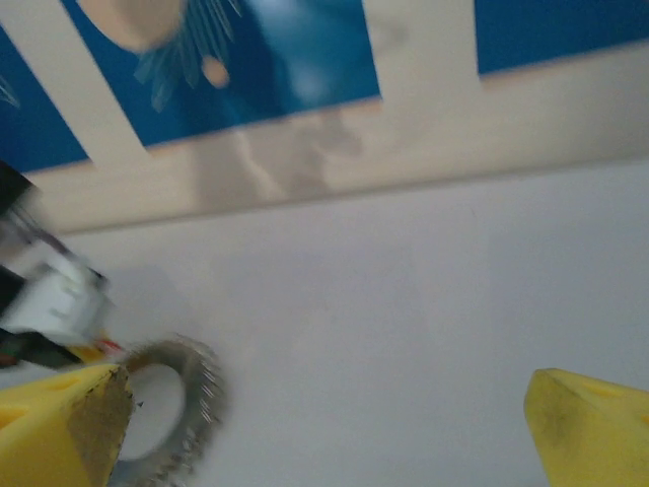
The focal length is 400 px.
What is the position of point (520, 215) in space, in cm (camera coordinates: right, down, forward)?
(23.0, -3.2, 46.1)

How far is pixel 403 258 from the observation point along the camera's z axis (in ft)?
1.510

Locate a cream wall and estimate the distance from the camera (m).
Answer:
(568,113), 0.500 m

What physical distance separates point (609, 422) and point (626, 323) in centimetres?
32.0

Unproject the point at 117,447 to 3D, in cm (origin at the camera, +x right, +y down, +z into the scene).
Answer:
(-4.7, 4.7, 9.0)

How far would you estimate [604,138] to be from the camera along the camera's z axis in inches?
19.94

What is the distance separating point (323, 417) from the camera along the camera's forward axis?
328 millimetres

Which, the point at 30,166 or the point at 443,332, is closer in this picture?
the point at 443,332

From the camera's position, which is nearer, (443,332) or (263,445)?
(263,445)

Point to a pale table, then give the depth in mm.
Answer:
[456,285], 403 mm

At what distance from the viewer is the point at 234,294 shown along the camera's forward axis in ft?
1.626

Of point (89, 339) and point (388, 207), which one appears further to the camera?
point (388, 207)

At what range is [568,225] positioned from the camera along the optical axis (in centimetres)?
42.7

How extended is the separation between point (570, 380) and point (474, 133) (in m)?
0.516

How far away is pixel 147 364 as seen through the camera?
0.437 m

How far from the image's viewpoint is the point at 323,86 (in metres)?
0.550

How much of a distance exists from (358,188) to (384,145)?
83 mm

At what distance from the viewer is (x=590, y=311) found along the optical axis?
13.22 inches

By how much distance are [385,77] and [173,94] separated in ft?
1.060
